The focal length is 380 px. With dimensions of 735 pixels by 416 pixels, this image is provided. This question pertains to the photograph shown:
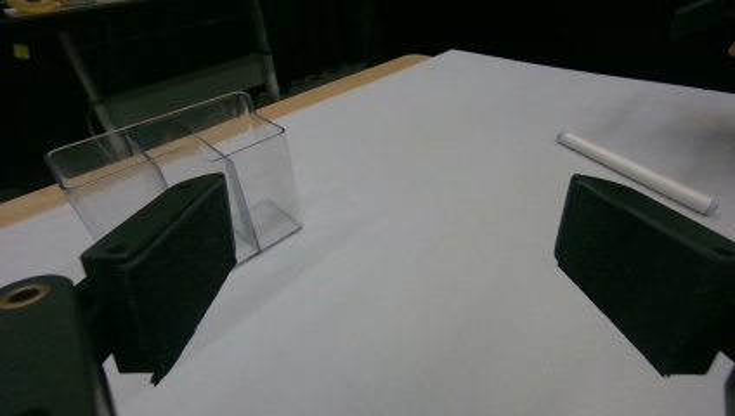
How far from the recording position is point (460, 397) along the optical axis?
192 mm

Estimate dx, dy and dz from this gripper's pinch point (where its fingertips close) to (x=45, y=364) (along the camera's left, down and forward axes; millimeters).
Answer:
(49, 17, -66)

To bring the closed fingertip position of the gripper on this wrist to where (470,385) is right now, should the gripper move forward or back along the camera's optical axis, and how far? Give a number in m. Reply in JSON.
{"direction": "forward", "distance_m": 0.085}

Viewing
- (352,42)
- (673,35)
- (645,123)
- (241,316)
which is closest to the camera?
(241,316)

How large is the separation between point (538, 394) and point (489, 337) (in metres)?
0.038

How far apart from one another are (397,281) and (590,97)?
399 millimetres

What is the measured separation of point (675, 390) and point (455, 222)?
16.4 centimetres

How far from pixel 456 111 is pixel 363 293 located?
1.023 feet

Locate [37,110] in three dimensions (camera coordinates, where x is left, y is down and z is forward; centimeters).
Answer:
(119.9, -35.7, 135.5)

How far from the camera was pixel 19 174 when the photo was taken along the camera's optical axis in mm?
1444

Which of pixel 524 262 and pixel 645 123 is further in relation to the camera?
pixel 645 123

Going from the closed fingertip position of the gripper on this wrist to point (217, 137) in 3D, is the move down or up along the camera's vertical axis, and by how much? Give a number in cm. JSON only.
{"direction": "up", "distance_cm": 5.5}

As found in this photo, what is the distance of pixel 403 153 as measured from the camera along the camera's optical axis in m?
0.401

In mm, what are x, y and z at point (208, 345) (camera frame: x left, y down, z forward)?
(96, 83, 227)

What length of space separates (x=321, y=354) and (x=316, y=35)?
244.5cm

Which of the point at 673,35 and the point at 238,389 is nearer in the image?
the point at 238,389

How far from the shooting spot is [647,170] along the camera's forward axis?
323mm

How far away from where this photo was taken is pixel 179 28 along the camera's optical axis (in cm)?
164.2

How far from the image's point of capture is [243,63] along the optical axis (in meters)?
1.779

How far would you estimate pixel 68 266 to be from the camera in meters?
0.293

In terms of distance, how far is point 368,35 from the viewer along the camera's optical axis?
1.693 m

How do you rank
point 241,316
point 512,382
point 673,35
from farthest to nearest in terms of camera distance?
point 673,35, point 241,316, point 512,382

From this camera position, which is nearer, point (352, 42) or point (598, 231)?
point (598, 231)

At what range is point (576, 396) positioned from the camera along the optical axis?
188 mm

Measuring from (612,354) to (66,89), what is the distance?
177.4cm

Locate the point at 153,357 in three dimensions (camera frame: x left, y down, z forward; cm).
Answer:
(3.8, 2.7, 6.7)

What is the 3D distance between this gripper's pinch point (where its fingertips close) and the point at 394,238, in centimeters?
18.4
